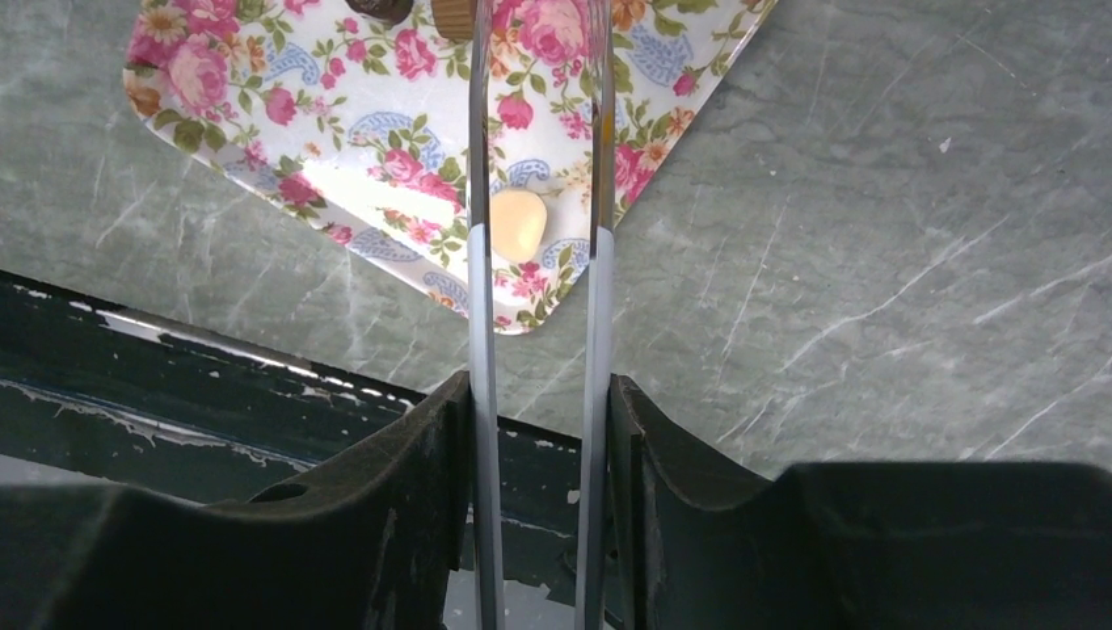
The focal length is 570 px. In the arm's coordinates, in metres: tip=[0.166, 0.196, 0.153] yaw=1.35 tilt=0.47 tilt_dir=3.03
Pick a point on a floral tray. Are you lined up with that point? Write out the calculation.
Floral tray: pixel (307, 97)
Going straight down, the gripper lands at: (572, 236)
Gap right in the image ≈ -0.119 m
Gap up in the image ≈ 0.065 m
Image right, in the arm's axes = (cos(yaw), sin(yaw)) = (cos(1.35), sin(1.35)) = (0.219, 0.976)
Image up, in the arm's axes = (-sin(yaw), cos(yaw)) = (-0.976, 0.219)
Move = gap right × image right + gap up × image up = -0.119 × (0.219, 0.976) + 0.065 × (-0.976, 0.219) = (-0.090, -0.102) m
Target = tip + move = (0.166, 0.196) + (-0.090, -0.102) = (0.076, 0.094) m
Distance to move = √((-0.090)² + (-0.102)²) = 0.136 m
Lined up (within 0.02 m)? 0.136 ≥ 0.02, so no
